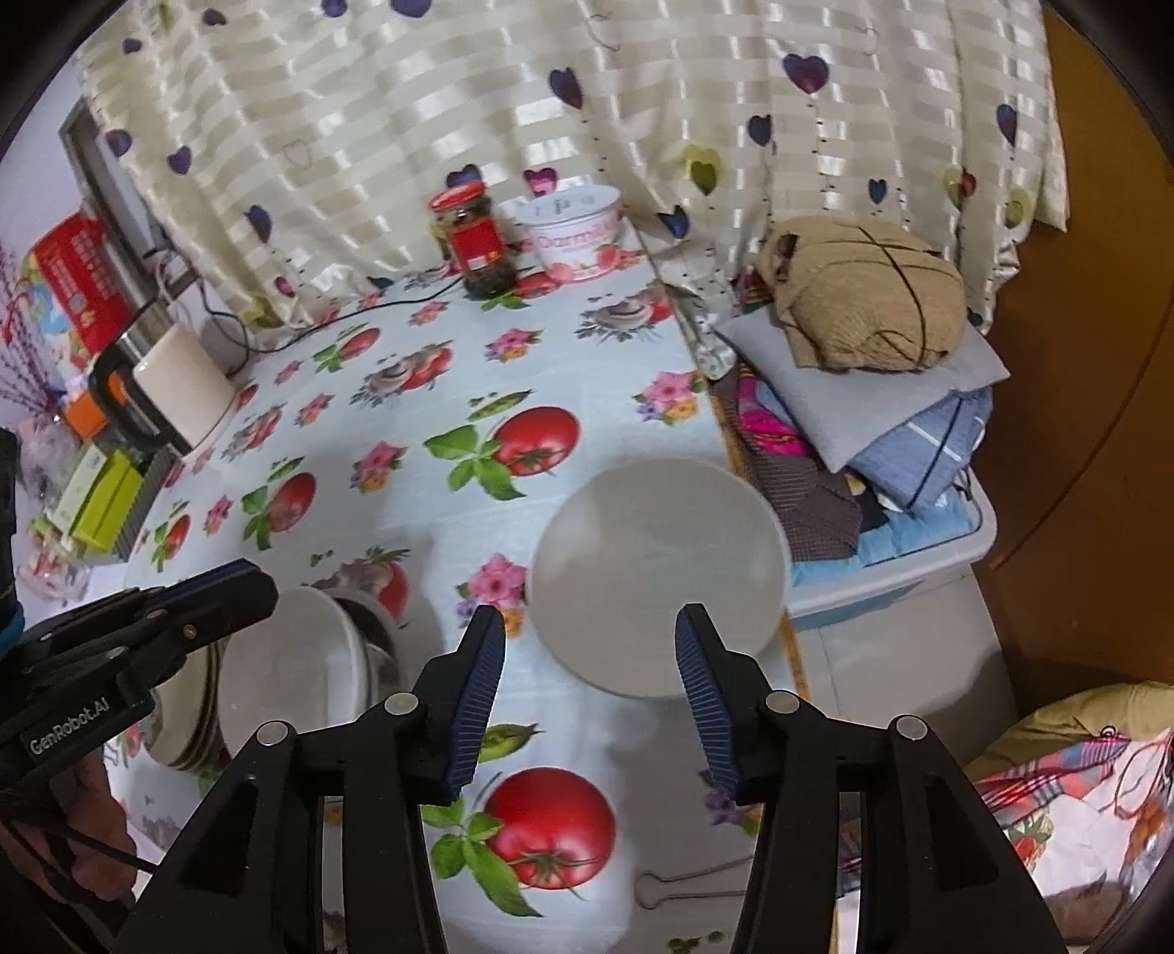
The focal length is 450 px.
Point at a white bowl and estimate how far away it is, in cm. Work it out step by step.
Location: (654, 538)
Edge pixels: (541, 639), (773, 511)
Apparent size = √((773 − 541)² + (639 − 511)²) = 265 px
Physical size ≈ 11.1 cm
Distance from the camera = focal length × physical size / apparent size = 450 × 11.1 / 265 = 18.8 cm
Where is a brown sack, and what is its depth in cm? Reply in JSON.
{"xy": [862, 296], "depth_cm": 39.9}
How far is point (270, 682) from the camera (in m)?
0.181
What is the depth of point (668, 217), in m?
0.463
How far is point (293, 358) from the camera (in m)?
0.560
